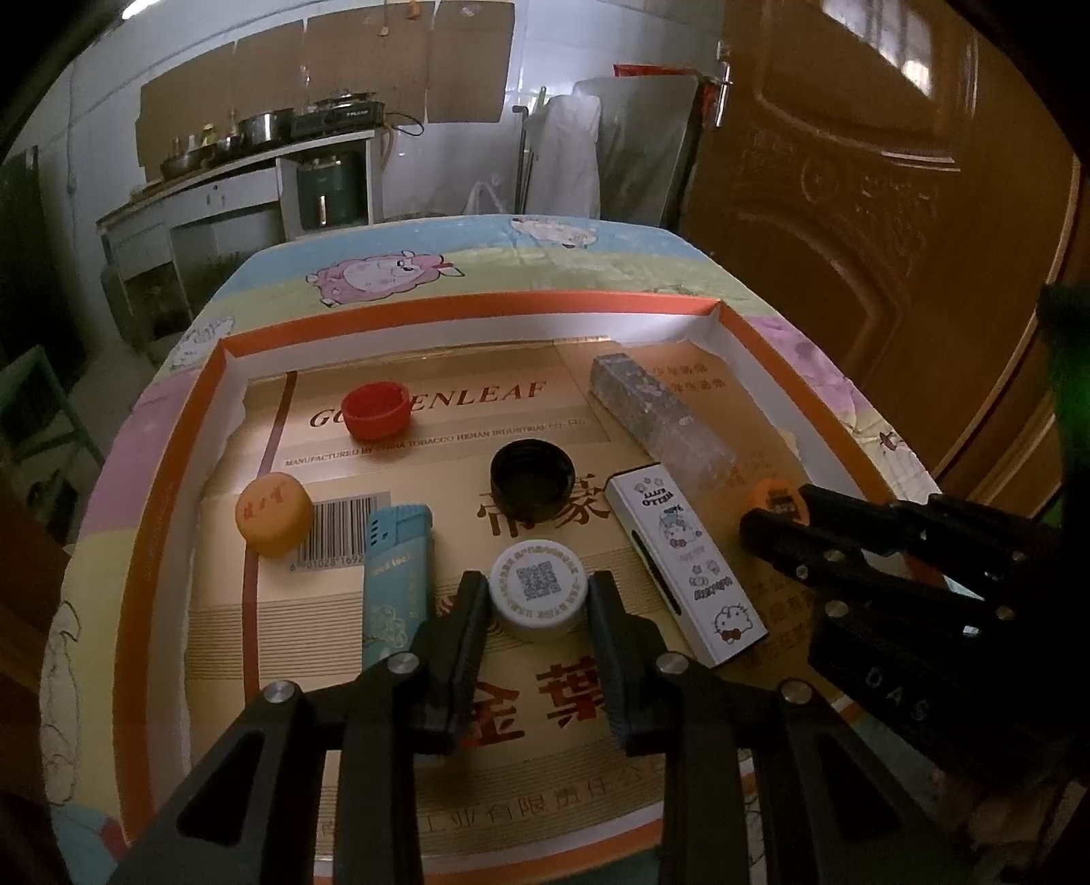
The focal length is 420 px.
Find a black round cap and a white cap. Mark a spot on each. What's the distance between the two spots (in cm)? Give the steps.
Black round cap: pixel (531, 474), depth ≈ 15.1 cm
White cap: pixel (535, 582), depth ≈ 11.7 cm
Gap across the image ≈ 3.1 cm
Depth gap = 15.1 - 11.7 = 3.4 cm
Straight-line distance = sqrt(gap across the image^2 + depth gap^2) = sqrt(3.1^2 + 3.4^2) = 4.6 cm
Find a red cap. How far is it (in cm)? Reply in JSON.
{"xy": [376, 410], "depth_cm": 16.9}
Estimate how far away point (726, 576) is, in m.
0.128
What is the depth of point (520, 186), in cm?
153.7
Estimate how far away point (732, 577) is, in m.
0.128
